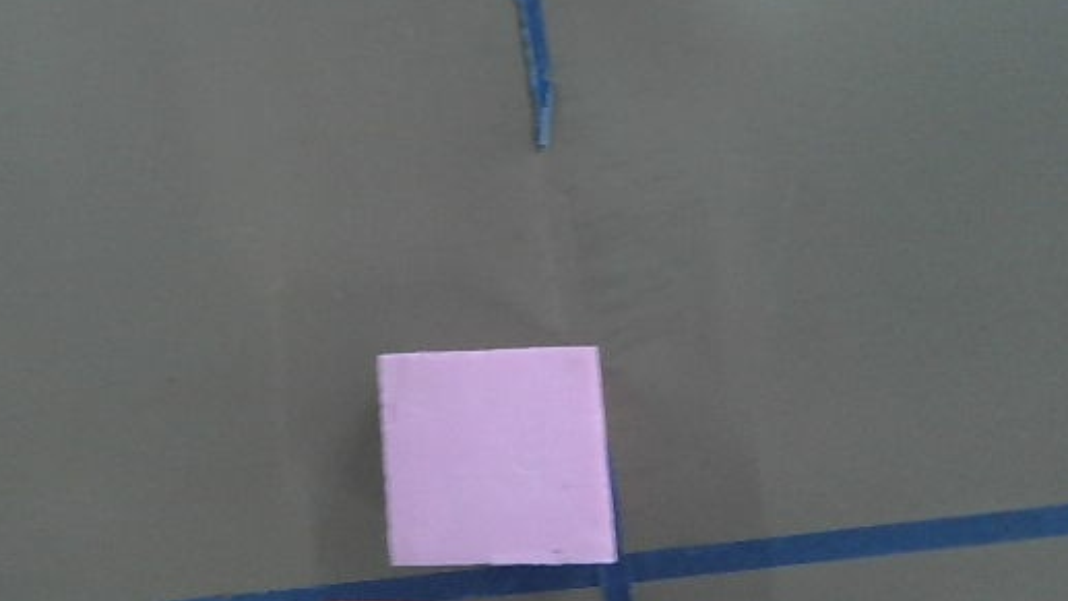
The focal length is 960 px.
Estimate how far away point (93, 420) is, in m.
0.332
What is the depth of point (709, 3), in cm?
33.2
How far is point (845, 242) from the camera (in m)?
0.322
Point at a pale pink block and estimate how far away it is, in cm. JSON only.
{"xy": [496, 447], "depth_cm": 26.5}
